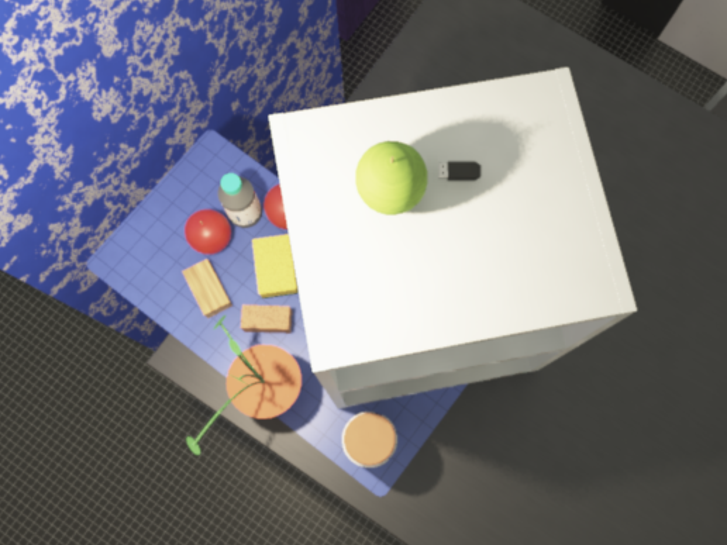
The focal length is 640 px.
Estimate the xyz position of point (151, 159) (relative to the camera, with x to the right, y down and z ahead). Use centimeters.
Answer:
(-43.0, -22.6, 134.8)

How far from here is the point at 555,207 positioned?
68.9 centimetres

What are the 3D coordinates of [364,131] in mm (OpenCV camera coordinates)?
(2, -153, 719)

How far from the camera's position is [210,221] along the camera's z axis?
1.067 metres

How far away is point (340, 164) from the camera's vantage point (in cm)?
70.8

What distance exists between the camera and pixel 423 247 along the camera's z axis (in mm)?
678

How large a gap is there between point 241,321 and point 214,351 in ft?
0.243

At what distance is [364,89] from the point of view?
121.3 cm

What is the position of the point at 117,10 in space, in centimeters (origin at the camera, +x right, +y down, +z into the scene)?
(-38.1, -40.4, 105.4)

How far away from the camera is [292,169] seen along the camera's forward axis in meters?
0.707

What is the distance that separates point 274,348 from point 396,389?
21.3 cm

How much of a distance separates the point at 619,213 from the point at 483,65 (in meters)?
0.374

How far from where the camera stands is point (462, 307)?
0.657m

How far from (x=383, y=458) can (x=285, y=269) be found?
0.369m

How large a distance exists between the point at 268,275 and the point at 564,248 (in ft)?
1.791

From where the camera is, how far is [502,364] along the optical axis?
3.409 feet

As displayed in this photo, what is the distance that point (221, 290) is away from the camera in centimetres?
107.3
